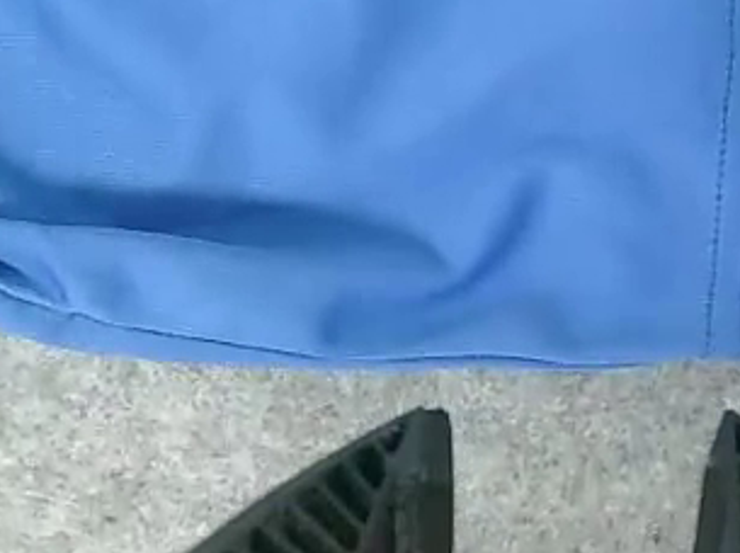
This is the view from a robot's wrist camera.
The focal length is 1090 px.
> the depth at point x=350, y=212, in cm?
Looks like 24.5 cm.
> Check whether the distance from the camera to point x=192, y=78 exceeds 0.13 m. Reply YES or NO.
YES
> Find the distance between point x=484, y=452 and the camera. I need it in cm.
Point x=484, y=452 sits about 25.9 cm away.
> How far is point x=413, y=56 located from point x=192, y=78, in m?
Just about 0.048 m.
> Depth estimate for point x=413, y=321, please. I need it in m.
The depth is 0.244 m.
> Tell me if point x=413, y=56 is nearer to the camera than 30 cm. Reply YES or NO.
YES
